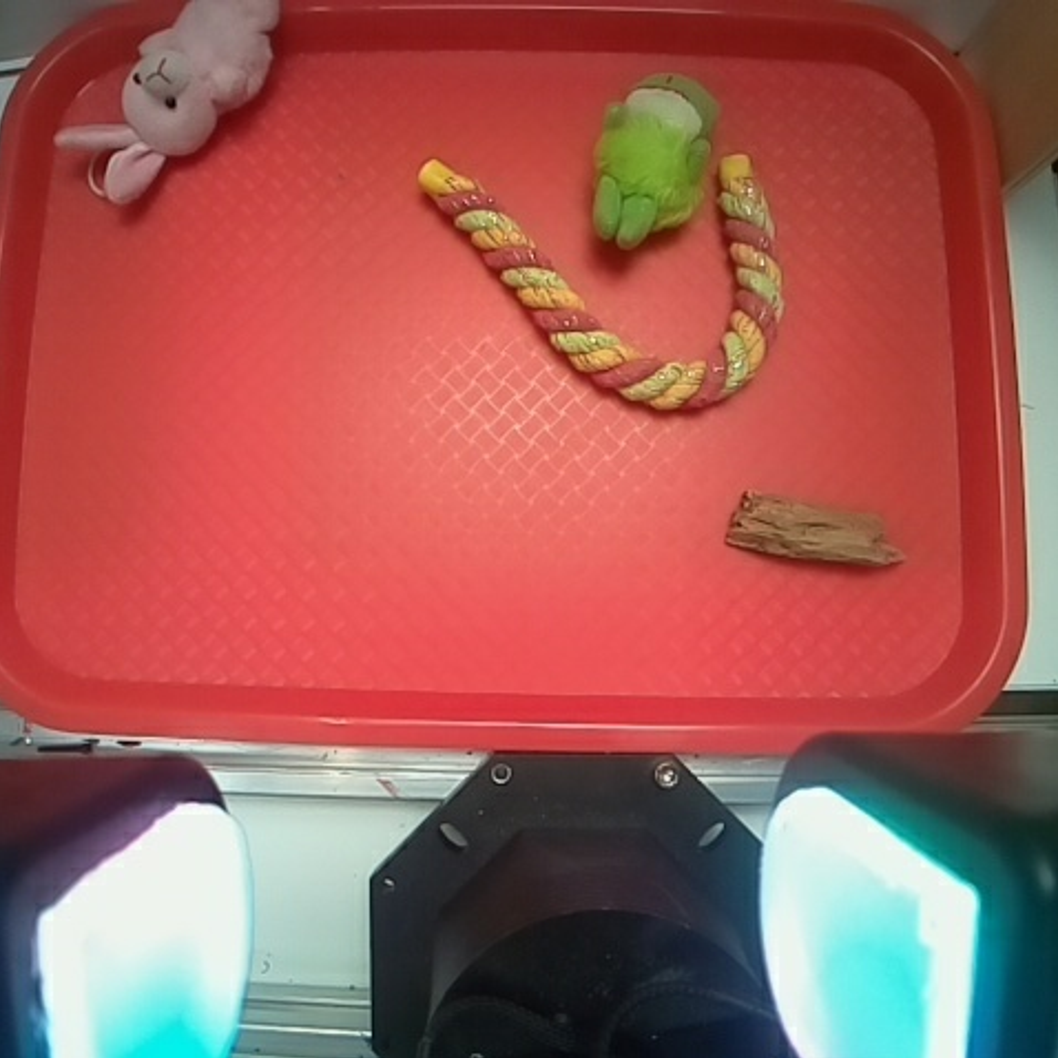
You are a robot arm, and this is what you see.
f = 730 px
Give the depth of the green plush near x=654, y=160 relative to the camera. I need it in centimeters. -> 26.9 centimeters
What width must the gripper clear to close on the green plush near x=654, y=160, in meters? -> 0.043 meters
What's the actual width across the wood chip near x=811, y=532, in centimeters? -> 2.1 centimeters
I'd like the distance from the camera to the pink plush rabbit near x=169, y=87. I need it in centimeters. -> 28.2 centimeters
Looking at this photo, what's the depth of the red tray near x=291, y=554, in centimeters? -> 28.8 centimeters
